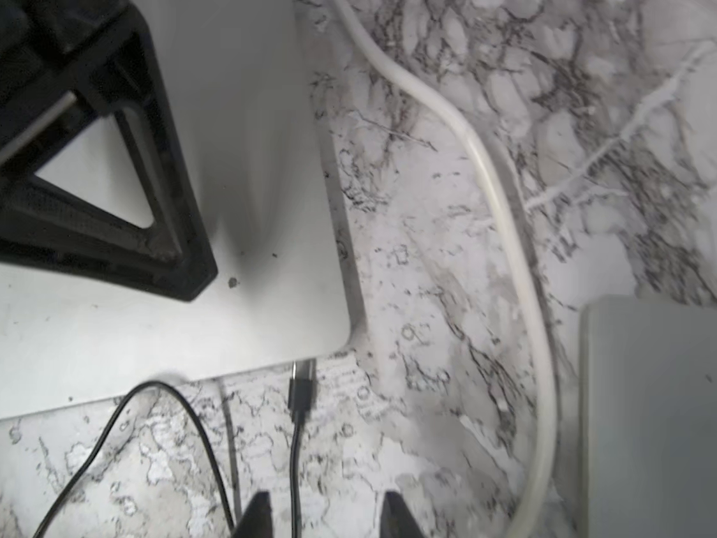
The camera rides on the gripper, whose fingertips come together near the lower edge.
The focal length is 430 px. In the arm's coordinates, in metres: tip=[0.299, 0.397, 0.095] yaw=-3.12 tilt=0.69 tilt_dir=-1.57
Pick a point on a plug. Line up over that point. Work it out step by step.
Plug: at (302, 389)
Going straight down, the gripper lands at: (326, 459)
Error right in the image ~ -0.011 m
Error up in the image ~ 0.026 m
Image right, in the arm's axes = (cos(yaw), sin(yaw)) = (cos(-3.12), sin(-3.12)) = (-1.000, -0.022)
Image up, in the arm's axes = (-sin(yaw), cos(yaw)) = (0.022, -1.000)
Move = error right * image right + error up * image up = -0.011 * (-1.000, -0.022) + 0.026 * (0.022, -1.000) = (0.012, -0.026) m
New position = tip + move = (0.299, 0.397) + (0.012, -0.026) = (0.311, 0.371) m
Length of the move = sqrt(0.012**2 + (-0.026)**2) = 0.029 m
Lined up before moving (within 0.02 m)? 0.029 >= 0.02, so no
